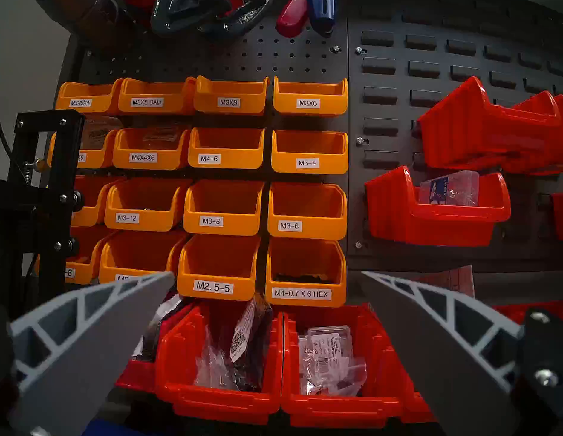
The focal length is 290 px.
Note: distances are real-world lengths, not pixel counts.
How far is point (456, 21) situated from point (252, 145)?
42.0 cm

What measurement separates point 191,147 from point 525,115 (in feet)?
1.21

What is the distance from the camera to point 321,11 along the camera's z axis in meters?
0.32

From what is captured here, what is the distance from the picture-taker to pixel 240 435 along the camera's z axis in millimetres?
326

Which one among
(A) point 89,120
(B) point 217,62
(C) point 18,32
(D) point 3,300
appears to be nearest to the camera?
(D) point 3,300

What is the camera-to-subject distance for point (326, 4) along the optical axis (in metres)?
0.32

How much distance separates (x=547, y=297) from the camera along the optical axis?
0.41m

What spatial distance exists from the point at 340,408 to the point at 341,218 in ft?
0.62

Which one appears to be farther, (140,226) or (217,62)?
(217,62)

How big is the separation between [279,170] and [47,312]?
29.1cm

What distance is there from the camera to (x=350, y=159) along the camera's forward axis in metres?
0.42

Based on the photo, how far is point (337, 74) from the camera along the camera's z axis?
429 millimetres

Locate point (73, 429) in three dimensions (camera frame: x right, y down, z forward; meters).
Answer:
(-0.055, 0.058, 0.064)

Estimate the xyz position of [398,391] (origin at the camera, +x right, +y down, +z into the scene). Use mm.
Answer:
(97, 144, 231)

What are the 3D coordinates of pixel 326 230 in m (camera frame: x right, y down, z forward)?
(0.052, 0.015, 0.335)

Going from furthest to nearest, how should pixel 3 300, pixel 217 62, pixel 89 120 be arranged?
pixel 217 62 > pixel 89 120 > pixel 3 300

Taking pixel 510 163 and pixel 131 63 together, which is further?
pixel 131 63

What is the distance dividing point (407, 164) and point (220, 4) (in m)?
0.32

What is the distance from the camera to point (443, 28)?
433mm

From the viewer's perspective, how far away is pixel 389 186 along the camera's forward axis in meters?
0.32

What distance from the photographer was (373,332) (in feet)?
0.98

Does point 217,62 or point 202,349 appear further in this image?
point 217,62

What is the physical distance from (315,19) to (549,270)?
513mm
